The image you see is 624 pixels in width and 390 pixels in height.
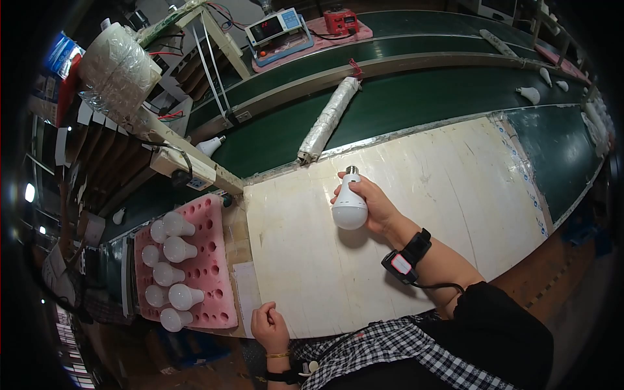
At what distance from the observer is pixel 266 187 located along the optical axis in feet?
1.609

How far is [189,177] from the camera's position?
27.1cm

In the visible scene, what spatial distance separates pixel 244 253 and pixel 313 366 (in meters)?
0.307

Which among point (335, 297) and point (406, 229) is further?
point (335, 297)

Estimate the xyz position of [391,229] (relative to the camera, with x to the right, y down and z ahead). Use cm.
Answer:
(13.2, 6.2, 34.3)

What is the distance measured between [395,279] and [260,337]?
30.2 centimetres

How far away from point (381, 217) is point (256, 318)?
323 millimetres

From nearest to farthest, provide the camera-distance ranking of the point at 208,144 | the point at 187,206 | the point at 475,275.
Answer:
the point at 475,275, the point at 187,206, the point at 208,144

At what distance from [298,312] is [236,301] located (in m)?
0.164

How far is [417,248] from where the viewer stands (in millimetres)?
309

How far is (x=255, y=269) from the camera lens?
429 mm

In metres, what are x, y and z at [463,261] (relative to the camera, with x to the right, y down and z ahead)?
(0.261, 0.119, 0.275)

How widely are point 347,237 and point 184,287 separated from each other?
0.397 m

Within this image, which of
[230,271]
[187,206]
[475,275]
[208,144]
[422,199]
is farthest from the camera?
[208,144]

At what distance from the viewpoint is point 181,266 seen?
1.458ft

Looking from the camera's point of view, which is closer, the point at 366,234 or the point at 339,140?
the point at 366,234

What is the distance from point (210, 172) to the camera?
34.3cm

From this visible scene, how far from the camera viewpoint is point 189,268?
1.434 feet

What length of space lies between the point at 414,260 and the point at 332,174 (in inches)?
10.32

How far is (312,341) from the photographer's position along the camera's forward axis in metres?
0.373

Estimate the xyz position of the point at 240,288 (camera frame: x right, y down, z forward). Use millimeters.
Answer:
(-193, 227, 423)

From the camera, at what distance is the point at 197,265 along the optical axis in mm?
436

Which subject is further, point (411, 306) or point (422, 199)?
point (422, 199)
